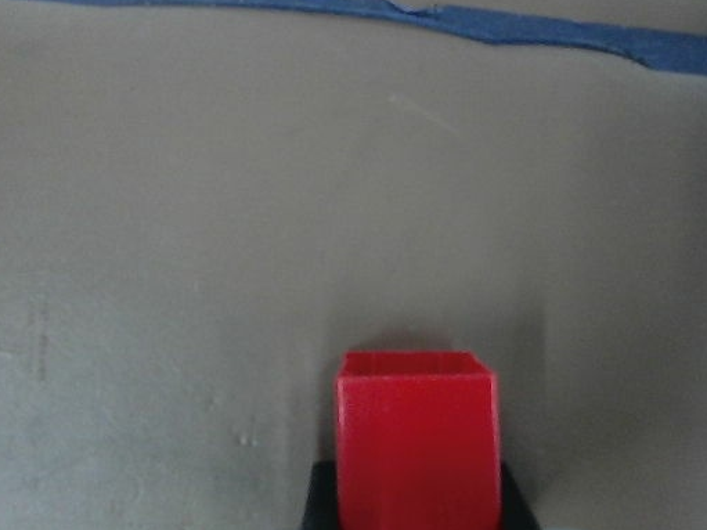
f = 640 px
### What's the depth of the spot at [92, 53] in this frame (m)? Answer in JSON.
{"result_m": 0.153}

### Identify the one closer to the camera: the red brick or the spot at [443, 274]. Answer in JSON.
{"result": "red brick"}

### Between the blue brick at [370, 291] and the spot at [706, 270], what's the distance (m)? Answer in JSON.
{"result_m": null}

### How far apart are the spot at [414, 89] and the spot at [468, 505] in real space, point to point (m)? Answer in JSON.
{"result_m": 0.096}

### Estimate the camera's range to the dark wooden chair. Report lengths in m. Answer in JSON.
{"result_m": null}

